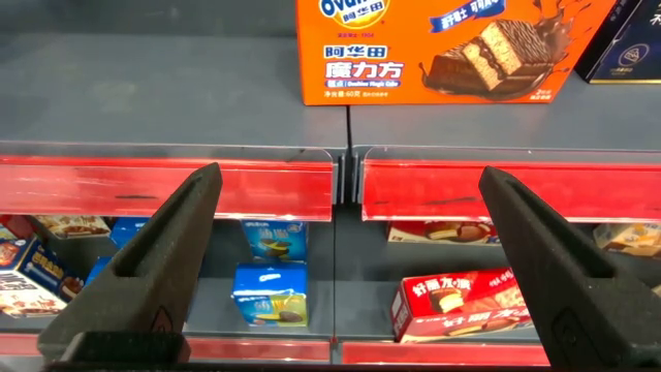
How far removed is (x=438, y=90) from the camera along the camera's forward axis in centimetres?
22.6

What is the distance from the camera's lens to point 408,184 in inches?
8.39

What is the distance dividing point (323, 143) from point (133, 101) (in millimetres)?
142

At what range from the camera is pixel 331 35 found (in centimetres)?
19.6

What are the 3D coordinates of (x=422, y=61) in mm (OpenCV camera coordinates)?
(58, -77, 210)

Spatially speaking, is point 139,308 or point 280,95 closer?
point 139,308

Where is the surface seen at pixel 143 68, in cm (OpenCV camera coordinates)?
(-14.6, -9.2, 26.3)

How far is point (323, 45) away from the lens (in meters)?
0.201

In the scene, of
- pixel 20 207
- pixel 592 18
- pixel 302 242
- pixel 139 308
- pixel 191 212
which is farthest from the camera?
pixel 302 242

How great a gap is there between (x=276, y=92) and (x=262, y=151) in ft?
0.187

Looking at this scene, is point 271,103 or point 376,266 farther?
point 376,266

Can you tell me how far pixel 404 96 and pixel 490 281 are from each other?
0.355 meters

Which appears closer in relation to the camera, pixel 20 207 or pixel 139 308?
pixel 139 308

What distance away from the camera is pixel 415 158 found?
211mm

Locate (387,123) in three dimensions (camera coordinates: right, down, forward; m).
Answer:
(0.039, -0.041, 0.223)

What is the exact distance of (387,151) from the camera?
0.688 feet

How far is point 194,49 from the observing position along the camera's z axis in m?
0.280

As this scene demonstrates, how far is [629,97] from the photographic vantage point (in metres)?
0.241

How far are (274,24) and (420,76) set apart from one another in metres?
0.158

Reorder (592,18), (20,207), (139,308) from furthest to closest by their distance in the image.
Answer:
(20,207), (592,18), (139,308)

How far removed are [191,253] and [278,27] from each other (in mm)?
262

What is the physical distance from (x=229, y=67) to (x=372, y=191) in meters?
0.150

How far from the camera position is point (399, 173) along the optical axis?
0.685ft
